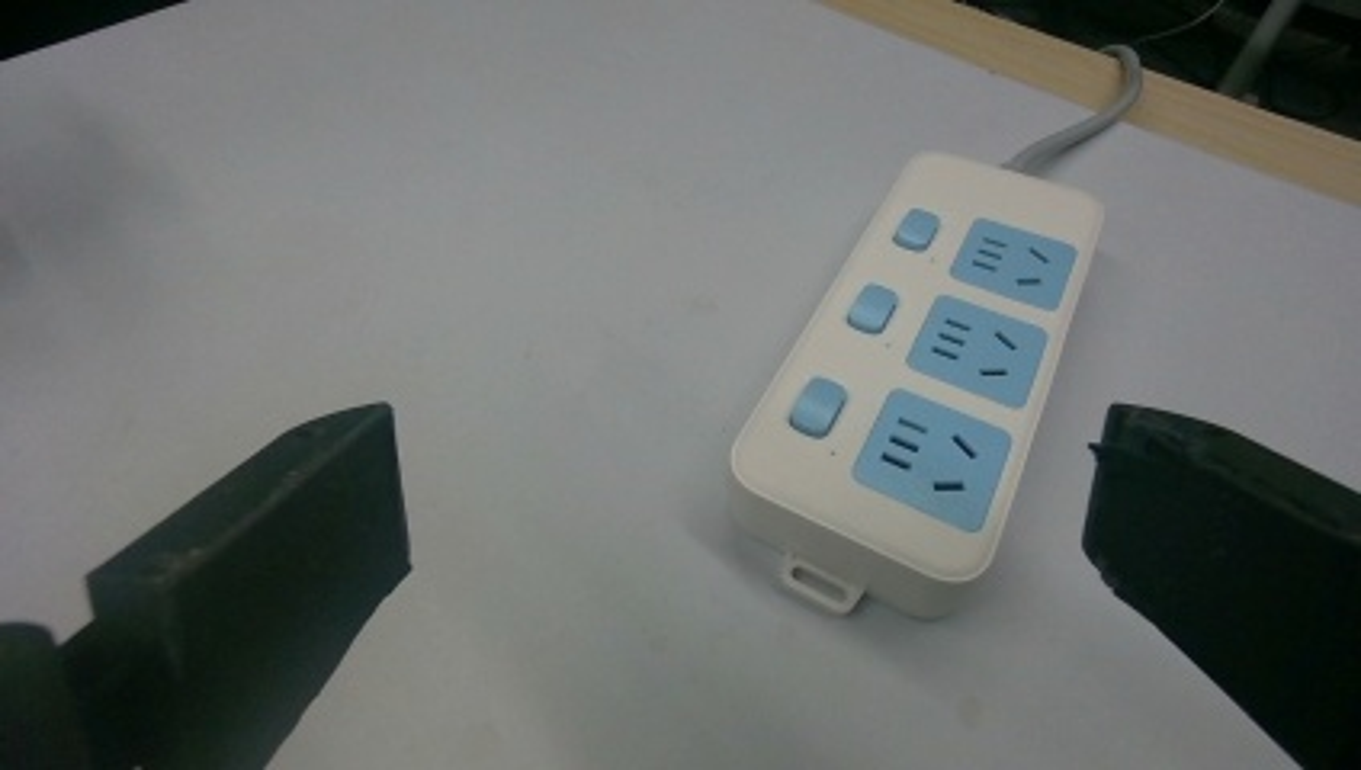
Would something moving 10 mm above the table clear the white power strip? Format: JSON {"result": false}
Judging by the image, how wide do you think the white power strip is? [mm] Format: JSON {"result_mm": 69}
